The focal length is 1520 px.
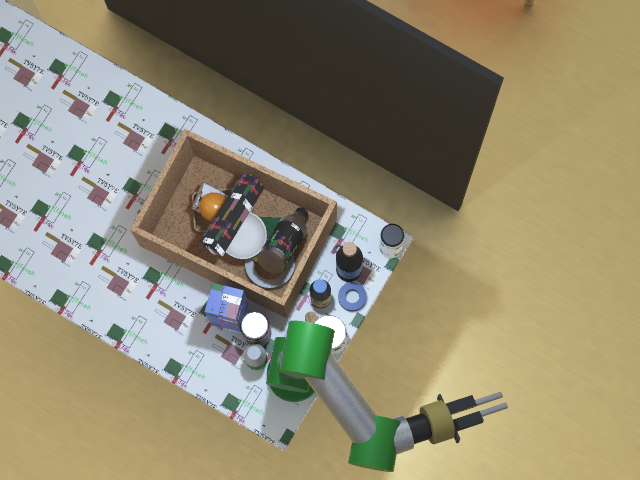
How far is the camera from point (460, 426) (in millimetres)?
3100

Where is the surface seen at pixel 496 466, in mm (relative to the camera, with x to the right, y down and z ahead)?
(497, 638, 4279)

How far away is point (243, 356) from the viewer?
11.334ft

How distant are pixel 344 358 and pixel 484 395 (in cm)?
41.2

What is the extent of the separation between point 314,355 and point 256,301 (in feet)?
1.67

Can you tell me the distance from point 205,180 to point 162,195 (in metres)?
0.14

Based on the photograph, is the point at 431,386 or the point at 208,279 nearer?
the point at 208,279

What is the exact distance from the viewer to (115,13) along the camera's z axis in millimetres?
4581

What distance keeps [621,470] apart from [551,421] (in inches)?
9.31

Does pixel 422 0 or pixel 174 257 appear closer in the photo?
pixel 174 257

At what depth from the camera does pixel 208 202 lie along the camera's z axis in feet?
11.11

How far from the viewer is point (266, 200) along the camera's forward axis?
352.9 cm

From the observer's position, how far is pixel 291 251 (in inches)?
131.98

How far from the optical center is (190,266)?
3.43 metres

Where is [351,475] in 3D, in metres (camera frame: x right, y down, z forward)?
(0.089, 0.664, 4.279)

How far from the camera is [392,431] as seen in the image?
9.993 ft
